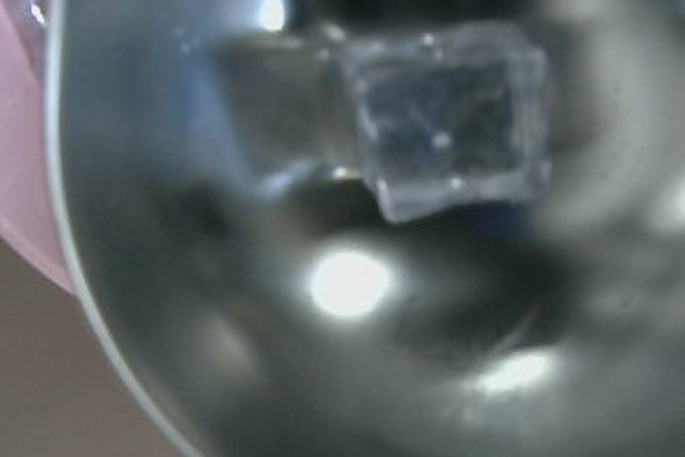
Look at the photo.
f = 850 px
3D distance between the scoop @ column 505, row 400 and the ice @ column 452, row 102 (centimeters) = 4
